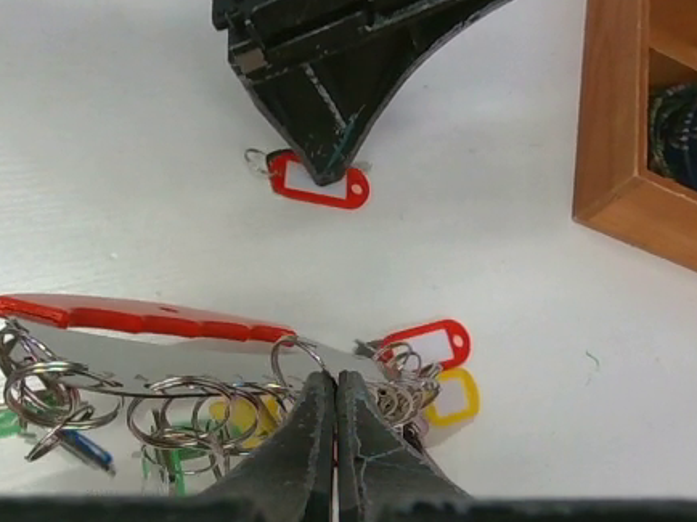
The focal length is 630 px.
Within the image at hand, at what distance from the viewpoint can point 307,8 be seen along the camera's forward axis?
0.647ft

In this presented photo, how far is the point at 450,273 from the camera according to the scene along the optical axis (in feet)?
0.991

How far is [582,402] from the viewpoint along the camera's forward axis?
0.979 ft

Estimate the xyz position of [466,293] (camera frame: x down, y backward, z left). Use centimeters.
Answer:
(1.6, -30.1, -5.7)

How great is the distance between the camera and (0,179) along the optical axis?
25.1 centimetres

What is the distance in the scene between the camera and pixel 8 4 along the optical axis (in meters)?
0.282

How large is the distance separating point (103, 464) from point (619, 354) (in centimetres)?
24.8

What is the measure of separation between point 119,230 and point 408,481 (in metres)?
0.209

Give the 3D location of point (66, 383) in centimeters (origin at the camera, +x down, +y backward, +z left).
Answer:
(2.7, -13.6, 6.2)

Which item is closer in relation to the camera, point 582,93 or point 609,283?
point 609,283

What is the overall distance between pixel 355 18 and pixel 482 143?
153 millimetres

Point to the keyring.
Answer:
[137, 314]

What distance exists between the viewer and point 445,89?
347mm

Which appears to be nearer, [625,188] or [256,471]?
[256,471]

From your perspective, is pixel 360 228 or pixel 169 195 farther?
pixel 360 228

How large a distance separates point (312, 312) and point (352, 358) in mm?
28

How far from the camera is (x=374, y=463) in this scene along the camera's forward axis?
88mm

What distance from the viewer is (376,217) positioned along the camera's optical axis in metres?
0.301
